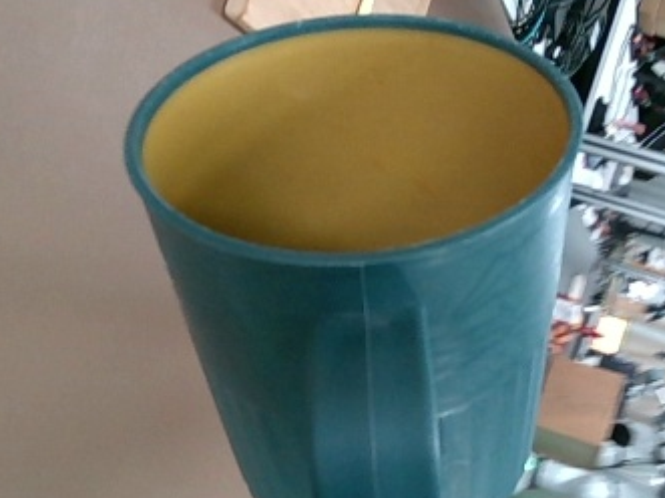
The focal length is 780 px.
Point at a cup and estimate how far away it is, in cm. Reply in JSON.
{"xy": [352, 179], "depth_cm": 17.3}
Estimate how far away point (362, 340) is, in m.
0.107
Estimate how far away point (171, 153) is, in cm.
13.7
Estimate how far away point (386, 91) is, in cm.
16.6
